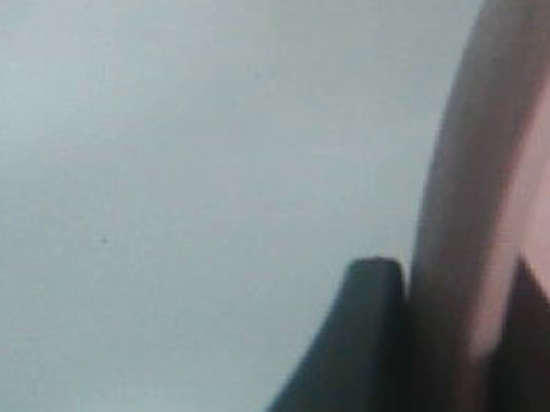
1. Is the point at (x=53, y=214) nearer than 16cm to the camera or not? (Y/N)
N
2. Farther one, the point at (x=350, y=252) or the point at (x=59, y=80)?
The more distant is the point at (x=350, y=252).
3. Guess how far the point at (x=371, y=111) is from the lens.
Roughly 26.9cm.
